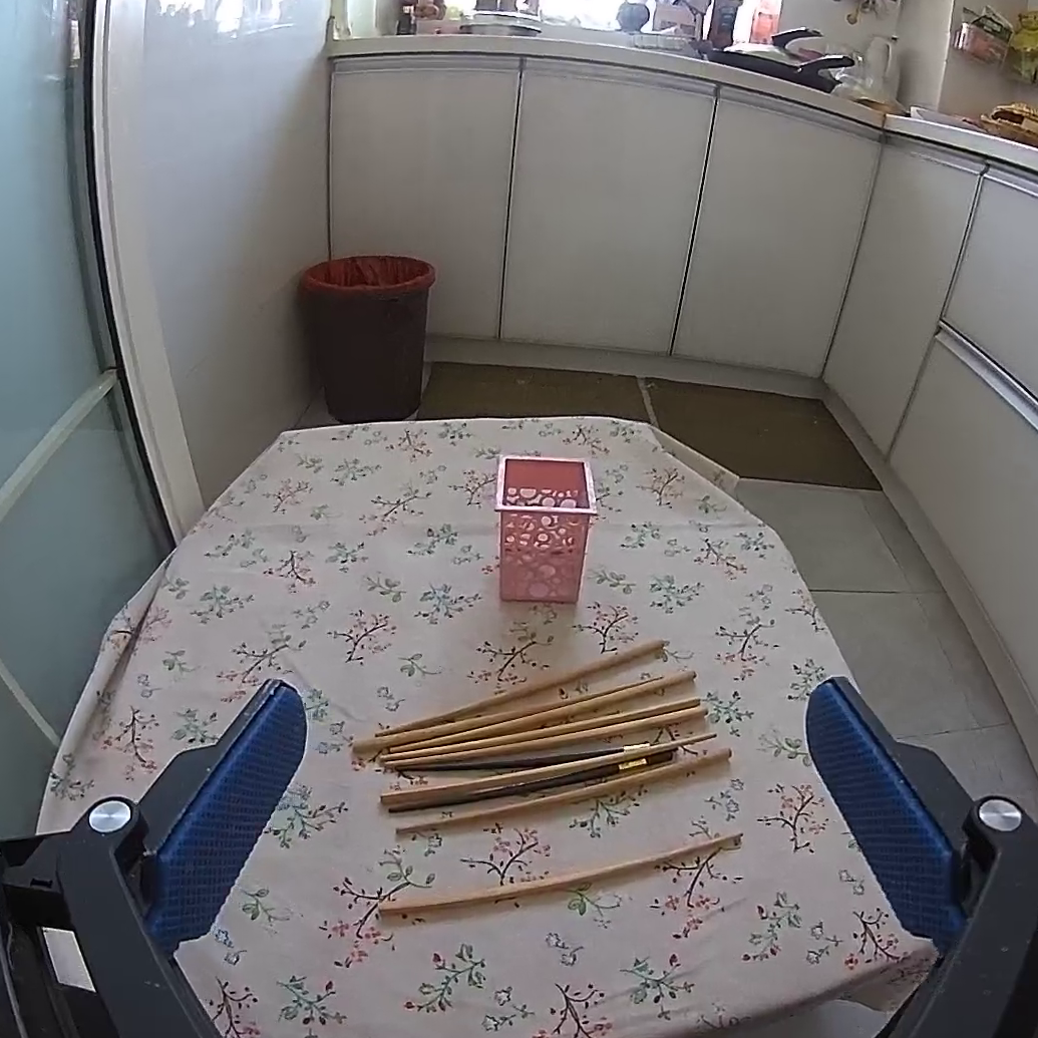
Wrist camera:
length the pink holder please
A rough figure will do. 12 cm
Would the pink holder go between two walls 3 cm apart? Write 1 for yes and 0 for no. 0
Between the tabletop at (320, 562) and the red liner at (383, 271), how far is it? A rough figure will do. 88 cm
